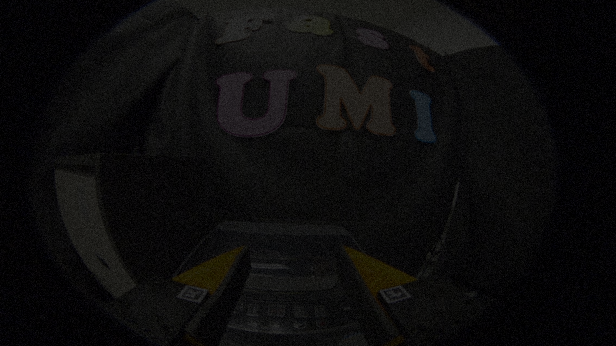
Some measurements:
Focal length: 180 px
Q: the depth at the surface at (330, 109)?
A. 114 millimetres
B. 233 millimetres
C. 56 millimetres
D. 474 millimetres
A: D
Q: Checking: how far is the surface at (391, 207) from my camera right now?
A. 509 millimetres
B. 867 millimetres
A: A
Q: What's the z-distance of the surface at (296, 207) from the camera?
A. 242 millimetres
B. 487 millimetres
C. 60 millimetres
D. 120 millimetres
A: B
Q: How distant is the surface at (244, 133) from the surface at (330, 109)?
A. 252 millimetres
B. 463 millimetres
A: A
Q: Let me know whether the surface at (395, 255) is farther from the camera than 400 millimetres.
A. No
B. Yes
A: B
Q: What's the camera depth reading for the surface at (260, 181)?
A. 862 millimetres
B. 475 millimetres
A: B
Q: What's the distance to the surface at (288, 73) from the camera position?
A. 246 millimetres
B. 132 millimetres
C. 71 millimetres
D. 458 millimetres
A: D
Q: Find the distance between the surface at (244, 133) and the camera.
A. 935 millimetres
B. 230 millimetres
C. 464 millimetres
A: C
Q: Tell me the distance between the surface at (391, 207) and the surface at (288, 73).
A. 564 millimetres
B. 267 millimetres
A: A
